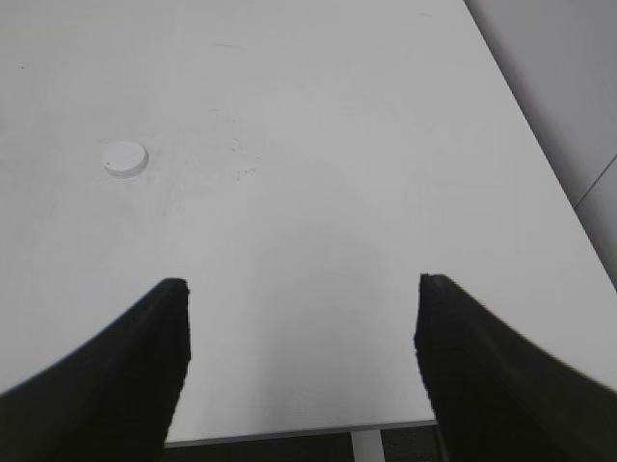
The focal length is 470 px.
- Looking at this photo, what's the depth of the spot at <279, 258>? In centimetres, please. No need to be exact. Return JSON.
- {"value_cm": 38}
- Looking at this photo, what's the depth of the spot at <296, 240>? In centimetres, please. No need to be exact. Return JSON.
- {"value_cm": 39}
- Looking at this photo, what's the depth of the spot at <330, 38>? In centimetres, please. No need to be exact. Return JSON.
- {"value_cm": 57}
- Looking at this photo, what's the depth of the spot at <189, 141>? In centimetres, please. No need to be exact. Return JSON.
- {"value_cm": 46}
